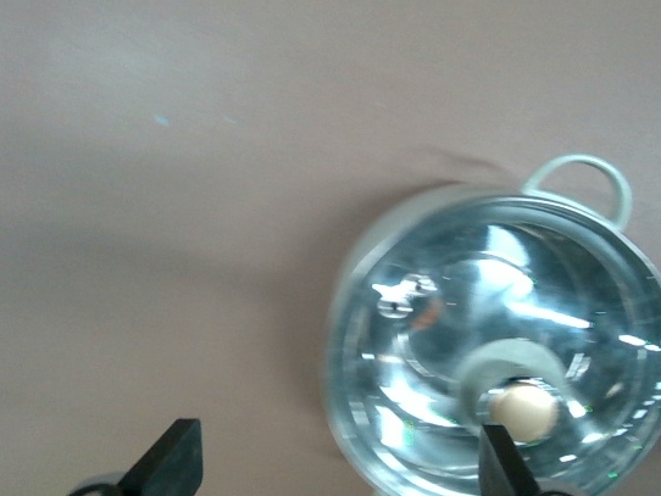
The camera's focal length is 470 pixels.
[INFO] required lateral move for the knob @ 523,412: right
